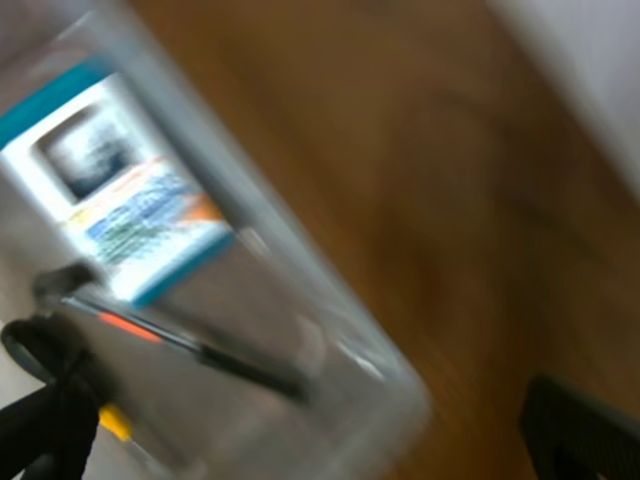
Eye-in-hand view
**Question:** How much should the hand move in the plane at right angles to the fingers to point right at the container at x=236, y=442 in mm? Answer in JSON. Count right and down as positive.
**Answer:** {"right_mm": -49, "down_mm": 182}

